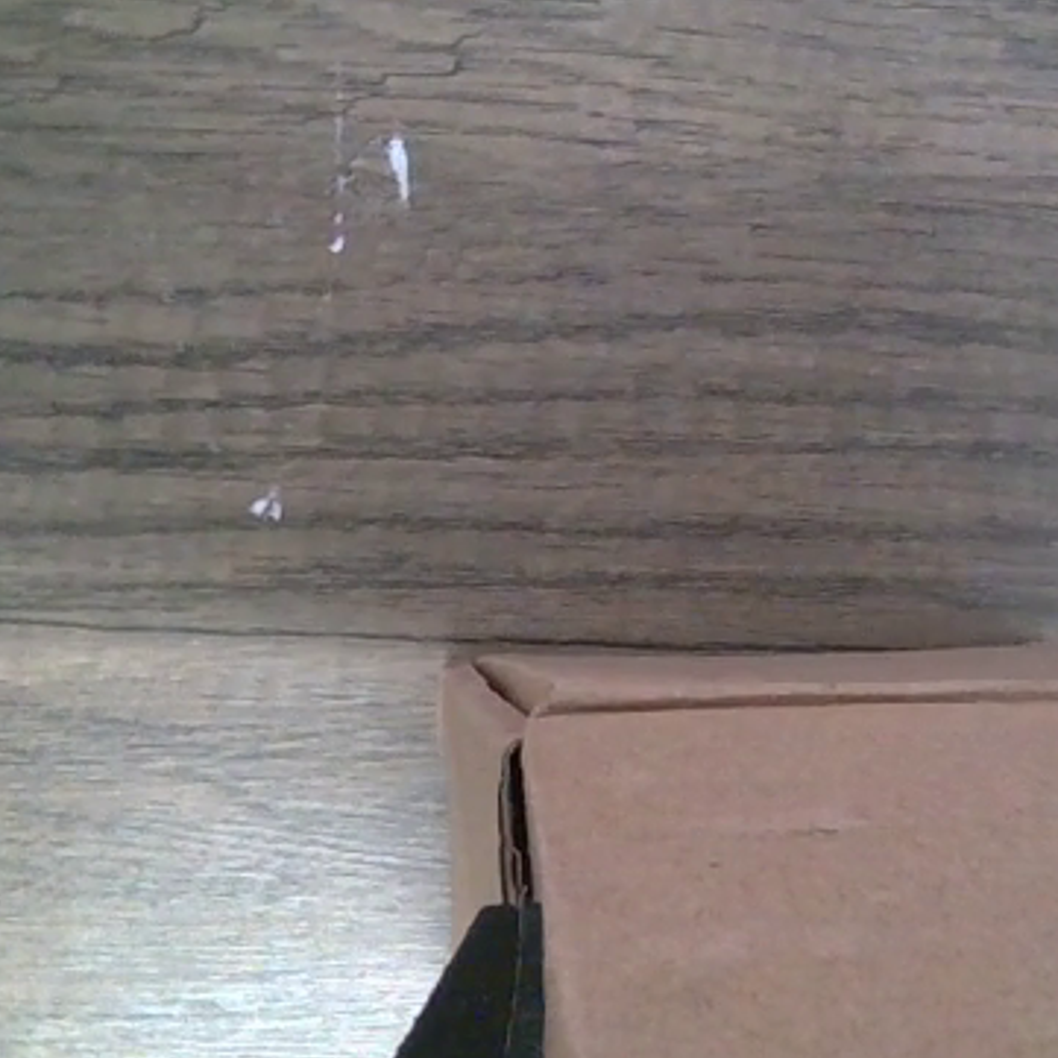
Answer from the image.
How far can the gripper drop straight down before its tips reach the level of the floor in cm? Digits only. 10.9
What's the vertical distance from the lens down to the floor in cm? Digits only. 20.3
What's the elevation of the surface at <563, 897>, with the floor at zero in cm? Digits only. 11.8
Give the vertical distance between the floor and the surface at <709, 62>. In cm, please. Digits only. 0.0
